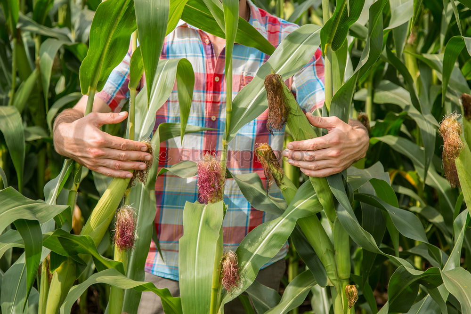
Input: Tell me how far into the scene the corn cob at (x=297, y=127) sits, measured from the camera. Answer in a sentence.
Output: The range from the camera to the corn cob at (x=297, y=127) is 4 feet.
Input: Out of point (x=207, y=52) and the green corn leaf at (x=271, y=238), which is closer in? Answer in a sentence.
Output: Comparing point (x=207, y=52) with the green corn leaf at (x=271, y=238), the nearer to the camera is the green corn leaf at (x=271, y=238).
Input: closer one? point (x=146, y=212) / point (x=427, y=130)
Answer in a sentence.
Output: Of the two, point (x=146, y=212) and point (x=427, y=130), the one nearest the camera is point (x=146, y=212).
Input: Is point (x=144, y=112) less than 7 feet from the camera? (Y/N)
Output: Y
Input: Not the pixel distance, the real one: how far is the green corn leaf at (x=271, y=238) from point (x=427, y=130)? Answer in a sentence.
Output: Taking depth into account, the green corn leaf at (x=271, y=238) and point (x=427, y=130) are 2 feet apart.
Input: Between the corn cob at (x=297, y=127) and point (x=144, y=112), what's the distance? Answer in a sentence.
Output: Measured in 3D, the distance from the corn cob at (x=297, y=127) to point (x=144, y=112) is 1 foot.
